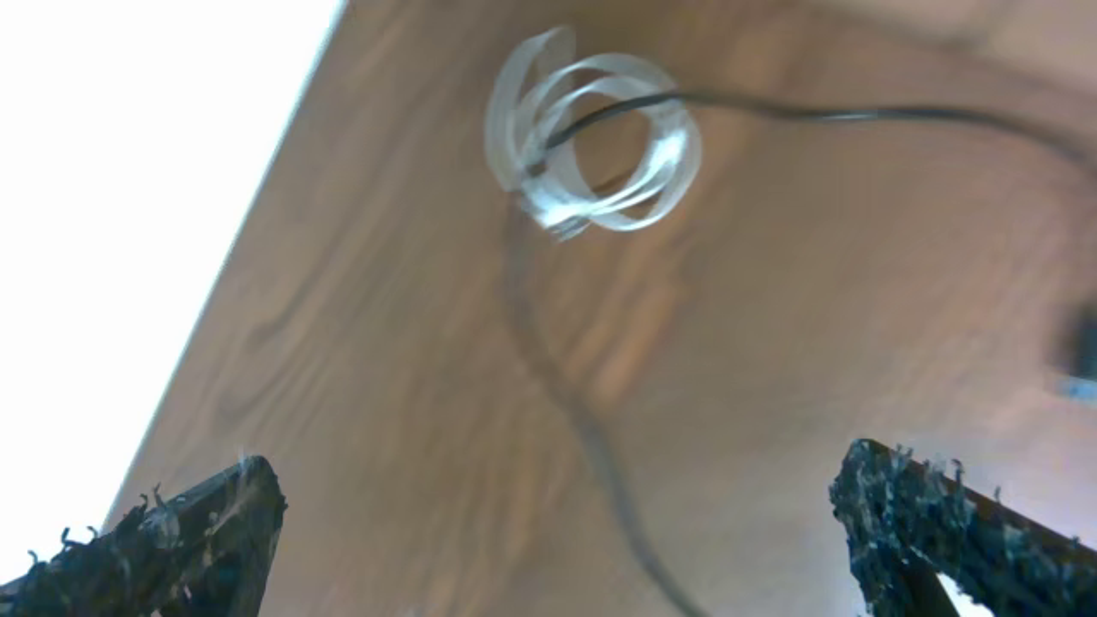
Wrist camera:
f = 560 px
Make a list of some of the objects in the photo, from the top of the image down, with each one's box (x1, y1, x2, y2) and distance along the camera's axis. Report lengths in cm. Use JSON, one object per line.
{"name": "coiled white cable", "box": [485, 27, 701, 238], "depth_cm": 37.7}
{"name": "black cable", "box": [504, 91, 1097, 617], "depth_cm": 37.1}

